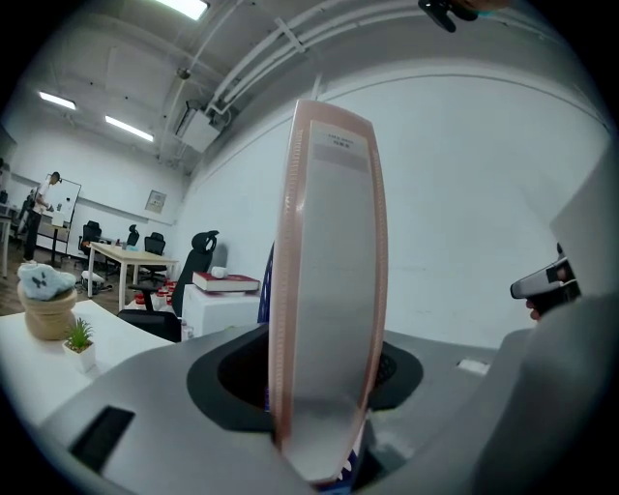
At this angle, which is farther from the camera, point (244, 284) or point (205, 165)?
point (205, 165)

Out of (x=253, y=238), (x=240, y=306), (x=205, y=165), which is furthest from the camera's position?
(x=205, y=165)

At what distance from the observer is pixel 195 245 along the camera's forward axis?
955mm

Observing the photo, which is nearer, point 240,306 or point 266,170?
point 240,306

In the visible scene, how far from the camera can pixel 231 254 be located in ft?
3.175

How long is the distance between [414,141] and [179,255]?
3400 millimetres

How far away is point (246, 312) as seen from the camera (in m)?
0.584

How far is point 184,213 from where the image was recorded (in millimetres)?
2846

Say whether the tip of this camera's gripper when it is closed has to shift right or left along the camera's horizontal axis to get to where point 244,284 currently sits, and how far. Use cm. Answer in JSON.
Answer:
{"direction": "left", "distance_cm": 32.2}

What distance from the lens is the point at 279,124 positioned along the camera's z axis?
1064mm

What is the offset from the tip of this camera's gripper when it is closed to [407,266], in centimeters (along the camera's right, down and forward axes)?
(28.7, 0.1, 27.7)

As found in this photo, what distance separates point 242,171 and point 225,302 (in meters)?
1.220

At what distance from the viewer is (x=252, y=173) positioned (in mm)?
1076

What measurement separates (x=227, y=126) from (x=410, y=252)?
354.6 cm

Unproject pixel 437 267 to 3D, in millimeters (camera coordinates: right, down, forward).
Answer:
(368, 55, 337)

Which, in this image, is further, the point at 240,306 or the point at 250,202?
the point at 250,202

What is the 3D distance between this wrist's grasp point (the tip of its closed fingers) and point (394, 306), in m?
0.387

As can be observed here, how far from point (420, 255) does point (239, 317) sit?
0.707 m

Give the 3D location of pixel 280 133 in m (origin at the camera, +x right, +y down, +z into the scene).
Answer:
(-0.227, -0.930, 1.000)

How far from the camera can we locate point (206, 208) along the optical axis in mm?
1652

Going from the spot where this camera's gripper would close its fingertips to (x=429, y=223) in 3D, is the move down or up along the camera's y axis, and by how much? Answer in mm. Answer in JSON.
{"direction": "up", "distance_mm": 128}

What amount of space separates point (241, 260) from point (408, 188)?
937mm

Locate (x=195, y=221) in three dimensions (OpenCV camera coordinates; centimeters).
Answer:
(-170.1, -39.5, 186.4)

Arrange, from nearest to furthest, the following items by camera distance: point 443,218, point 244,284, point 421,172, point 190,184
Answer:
point 443,218, point 421,172, point 244,284, point 190,184

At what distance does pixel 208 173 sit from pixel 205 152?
1.303 meters

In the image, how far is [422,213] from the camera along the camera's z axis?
0.389 meters

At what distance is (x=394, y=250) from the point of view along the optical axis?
419 millimetres
